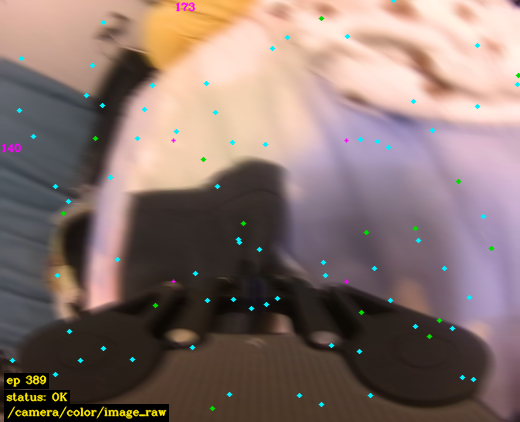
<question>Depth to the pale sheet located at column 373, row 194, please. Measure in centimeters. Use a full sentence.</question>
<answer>Looking through the camera, the pale sheet located at column 373, row 194 is about 13.5 centimeters away.</answer>
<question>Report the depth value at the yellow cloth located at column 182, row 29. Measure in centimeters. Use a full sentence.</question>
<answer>The depth of the yellow cloth located at column 182, row 29 is 45.0 centimeters.</answer>
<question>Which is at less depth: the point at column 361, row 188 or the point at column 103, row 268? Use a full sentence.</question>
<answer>The nearer to the camera, of the point at column 361, row 188 and the point at column 103, row 268, is the point at column 361, row 188.</answer>
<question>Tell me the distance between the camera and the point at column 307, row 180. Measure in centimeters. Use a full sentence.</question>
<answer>The point at column 307, row 180 lies at roughly 16.7 centimeters from the camera.</answer>
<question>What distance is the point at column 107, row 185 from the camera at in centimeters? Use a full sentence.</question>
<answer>The point at column 107, row 185 is at a depth of 45.1 centimeters.</answer>
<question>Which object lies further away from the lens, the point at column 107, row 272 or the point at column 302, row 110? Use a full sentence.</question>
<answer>For the point at column 107, row 272 versus the point at column 302, row 110, the deeper object is the point at column 107, row 272.</answer>
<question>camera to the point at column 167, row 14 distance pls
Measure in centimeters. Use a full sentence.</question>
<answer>Seen from the camera, the point at column 167, row 14 lies at a depth of 44.3 centimeters.</answer>
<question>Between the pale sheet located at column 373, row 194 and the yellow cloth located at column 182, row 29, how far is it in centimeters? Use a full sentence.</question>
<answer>The Euclidean distance from the yellow cloth located at column 182, row 29 to the pale sheet located at column 373, row 194 measures 59.1 centimeters.</answer>
